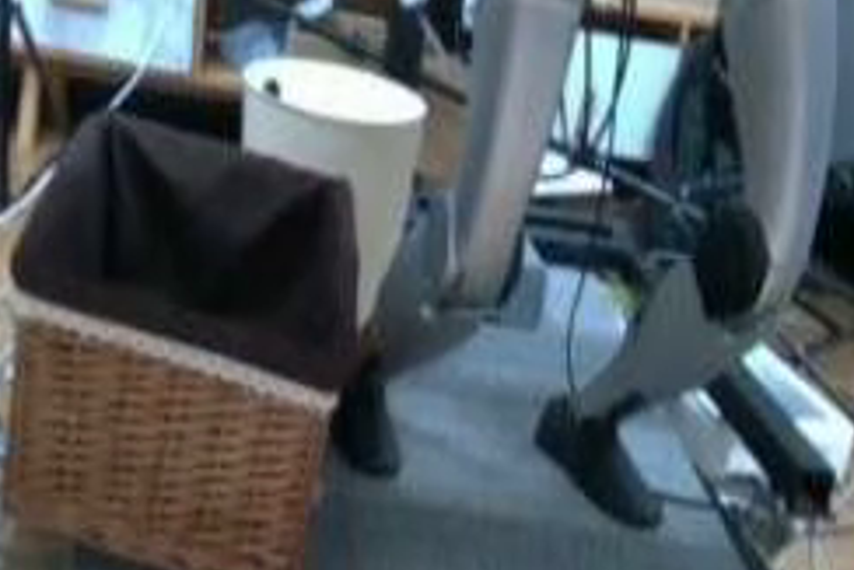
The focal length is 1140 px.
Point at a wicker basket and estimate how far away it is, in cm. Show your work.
Pixel: (169, 456)
Endpoints: (16, 407), (312, 503)
Span in pixels = √((312 − 16)² + (503 − 407)²) = 311 px
True span ≈ 28.5 cm
Depth = focal length × true span / span in pixels = 1140 × 28.5 / 311 = 104.5 cm
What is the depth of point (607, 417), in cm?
139.2
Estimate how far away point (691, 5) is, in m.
2.484
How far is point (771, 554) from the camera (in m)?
1.493
